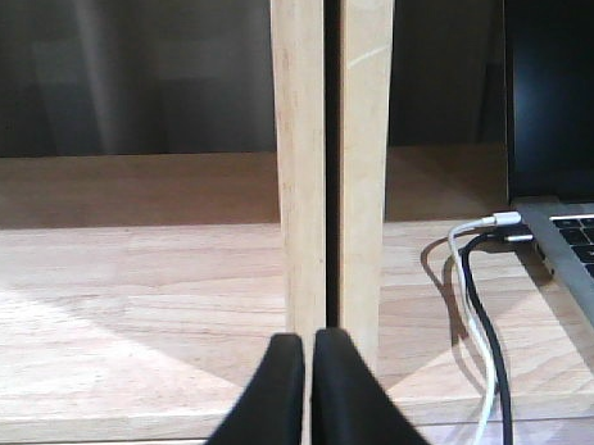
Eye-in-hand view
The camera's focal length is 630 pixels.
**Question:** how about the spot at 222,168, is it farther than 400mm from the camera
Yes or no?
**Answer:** yes

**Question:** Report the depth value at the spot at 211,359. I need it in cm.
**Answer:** 33.4cm

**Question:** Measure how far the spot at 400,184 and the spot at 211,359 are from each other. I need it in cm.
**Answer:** 23.7cm

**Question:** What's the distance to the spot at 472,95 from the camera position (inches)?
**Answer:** 24.7in

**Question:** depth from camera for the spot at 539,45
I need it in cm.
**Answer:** 43.6cm

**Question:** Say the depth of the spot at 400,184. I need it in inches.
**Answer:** 19.9in

